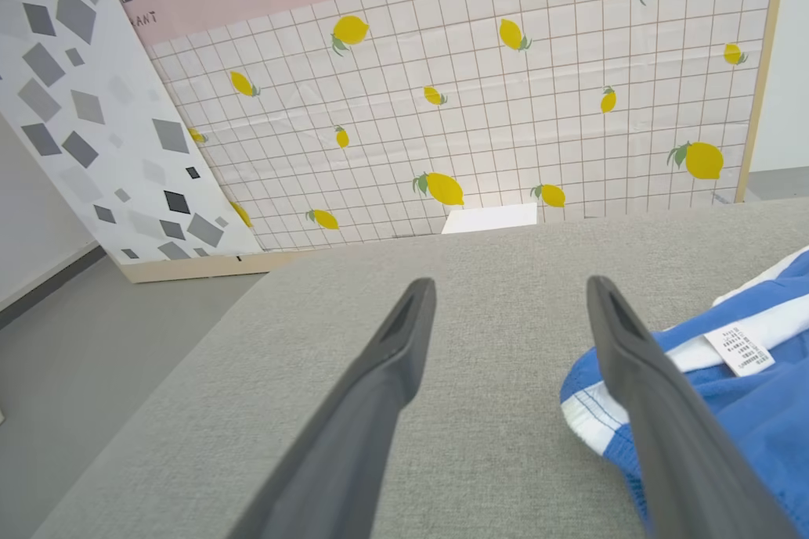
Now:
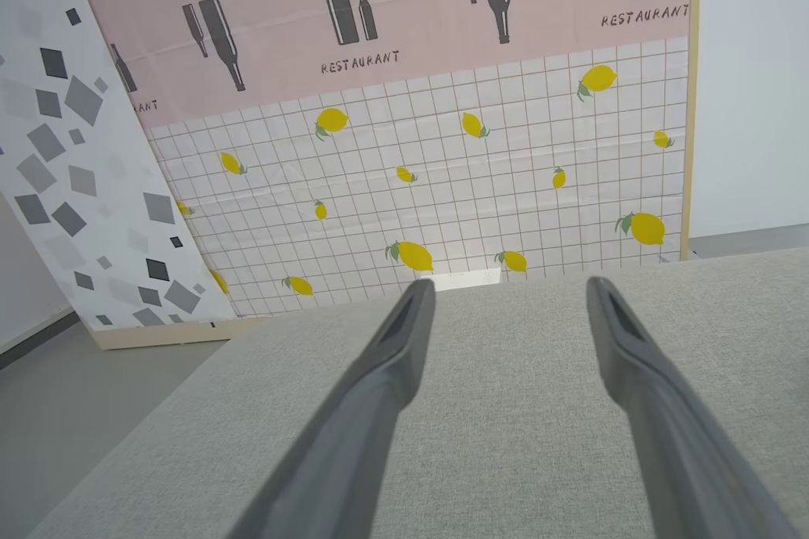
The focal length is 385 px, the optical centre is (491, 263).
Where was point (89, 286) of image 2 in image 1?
[111, 220]
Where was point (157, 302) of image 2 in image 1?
[180, 235]
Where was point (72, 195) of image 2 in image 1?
[79, 124]
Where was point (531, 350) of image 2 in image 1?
hidden
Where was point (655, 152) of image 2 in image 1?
[724, 70]
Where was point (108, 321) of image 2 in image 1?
[134, 254]
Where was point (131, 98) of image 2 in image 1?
[126, 9]
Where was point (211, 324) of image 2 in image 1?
[238, 258]
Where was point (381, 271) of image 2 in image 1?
[408, 205]
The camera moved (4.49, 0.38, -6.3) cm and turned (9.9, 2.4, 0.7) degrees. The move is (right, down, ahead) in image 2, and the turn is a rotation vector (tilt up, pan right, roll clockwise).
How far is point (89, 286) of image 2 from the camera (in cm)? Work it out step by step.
Match in image 1: (111, 220)
Lens distortion: too large to triangulate
Estimated depth ~ 112.0 cm
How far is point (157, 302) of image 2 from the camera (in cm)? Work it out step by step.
Match in image 1: (180, 235)
Lens distortion: small
With the camera's turn undone = (180, 235) rotated by (-9.9, -2.4, -0.7) degrees = (151, 306)
Shift in x = 151 - 157 = -6 px, too small to triangulate
Estimated depth ~ 113.3 cm
